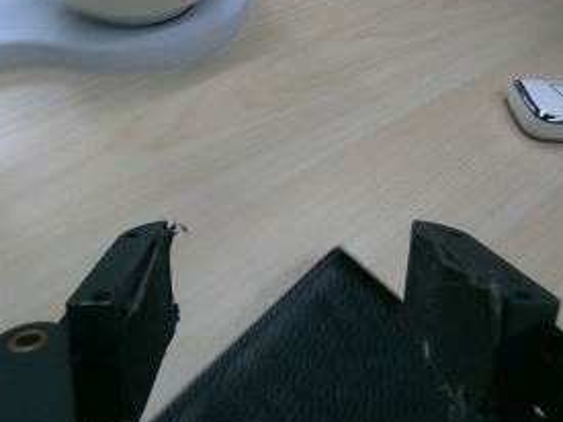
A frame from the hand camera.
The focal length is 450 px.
the wallet seen at <332, 386> range from camera: 15.5 centimetres
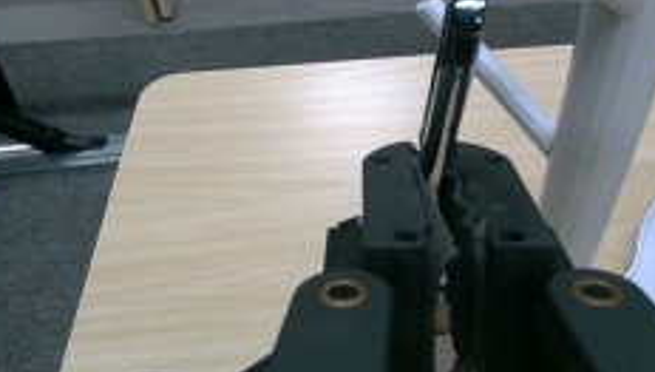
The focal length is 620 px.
the spot at <4, 191> range from camera: 125.5 centimetres
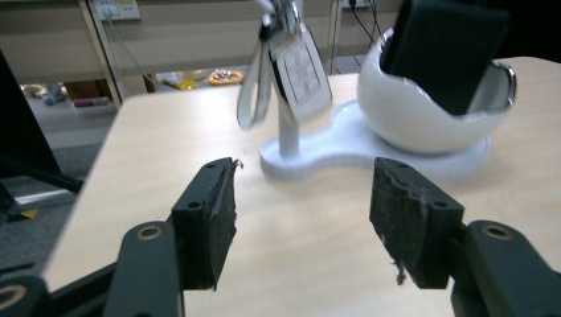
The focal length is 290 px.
the black block seen at <445, 45> range from camera: 25.0 centimetres
